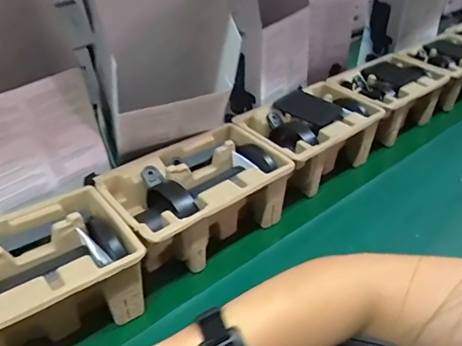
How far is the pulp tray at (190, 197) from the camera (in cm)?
59.3
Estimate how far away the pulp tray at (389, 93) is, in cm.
87.1
